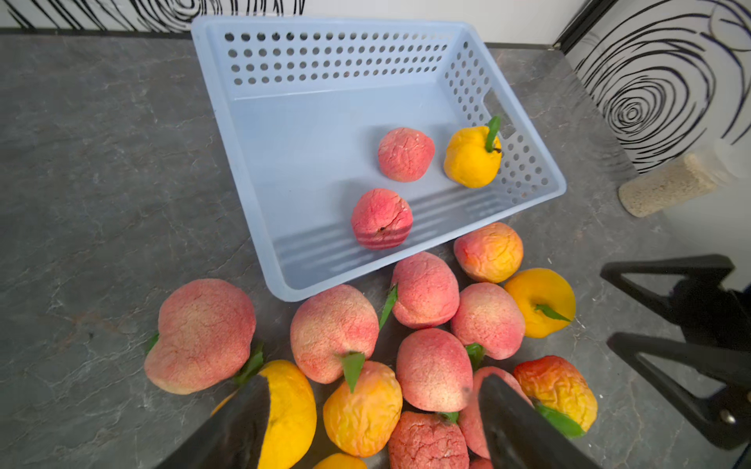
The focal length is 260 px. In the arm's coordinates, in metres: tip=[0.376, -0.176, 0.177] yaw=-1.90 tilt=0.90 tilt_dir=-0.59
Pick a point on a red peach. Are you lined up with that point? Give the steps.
Red peach: pixel (199, 352)
Where the gripper would land if it went straight down: (325, 368)
Error right in the picture ≈ -0.085 m
Error up in the picture ≈ 0.010 m
Picture right, in the arm's axes = (cos(yaw), sin(yaw)) = (cos(-1.90), sin(-1.90)) = (-0.323, -0.946)
Picture up, in the arm's axes = (-sin(yaw), cos(yaw)) = (0.946, -0.323)
Move = error right × picture right + error up × picture up = -0.085 × (-0.323, -0.946) + 0.010 × (0.946, -0.323) = (0.037, 0.077) m
New position = tip + move = (0.376, -0.176) + (0.037, 0.077) = (0.413, -0.099) m
Distance to move = √(0.037² + 0.077²) = 0.085 m
Lined up (within 0.02 m)? 0.085 ≥ 0.02, so no
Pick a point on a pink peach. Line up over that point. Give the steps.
Pink peach: pixel (426, 305)
Where the gripper would land if it went straight down: (325, 368)
Error right in the picture ≈ 0.086 m
Error up in the picture ≈ 0.046 m
Picture right, in the arm's axes = (cos(yaw), sin(yaw)) = (cos(-1.90), sin(-1.90)) = (-0.323, -0.946)
Picture up, in the arm's axes = (-sin(yaw), cos(yaw)) = (0.946, -0.323)
Move = error right × picture right + error up × picture up = 0.086 × (-0.323, -0.946) + 0.046 × (0.946, -0.323) = (0.016, -0.096) m
New position = tip + move = (0.376, -0.176) + (0.016, -0.096) = (0.392, -0.272) m
Distance to move = √(0.016² + (-0.096)²) = 0.097 m
Lined up already (within 0.02 m)? 0.097 ≥ 0.02, so no
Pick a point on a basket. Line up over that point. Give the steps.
Basket: pixel (314, 85)
Where the gripper would land if it went straight down: (325, 368)
Error right in the picture ≈ -0.029 m
Error up in the picture ≈ 0.306 m
Picture right, in the arm's axes = (cos(yaw), sin(yaw)) = (cos(-1.90), sin(-1.90)) = (-0.323, -0.946)
Picture up, in the arm's axes = (-sin(yaw), cos(yaw)) = (0.946, -0.323)
Move = error right × picture right + error up × picture up = -0.029 × (-0.323, -0.946) + 0.306 × (0.946, -0.323) = (0.299, -0.071) m
New position = tip + move = (0.376, -0.176) + (0.299, -0.071) = (0.675, -0.247) m
Distance to move = √(0.299² + (-0.071)²) = 0.307 m
Lined up already (within 0.02 m)? 0.307 ≥ 0.02, so no
